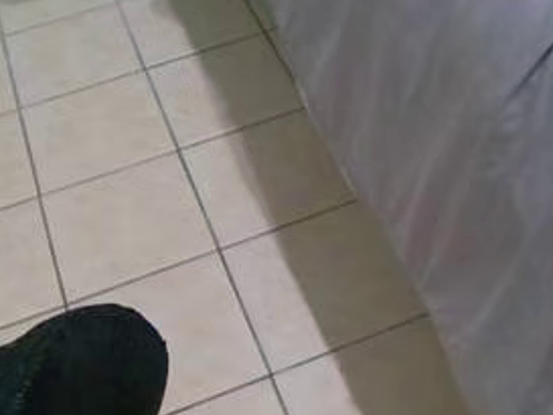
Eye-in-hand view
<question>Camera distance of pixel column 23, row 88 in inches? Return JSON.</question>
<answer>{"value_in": 43.7}</answer>
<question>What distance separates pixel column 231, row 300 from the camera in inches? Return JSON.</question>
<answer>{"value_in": 33.5}</answer>
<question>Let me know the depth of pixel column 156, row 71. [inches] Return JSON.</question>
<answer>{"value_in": 41.7}</answer>
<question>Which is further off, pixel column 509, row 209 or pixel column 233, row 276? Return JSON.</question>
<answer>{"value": "pixel column 233, row 276"}</answer>
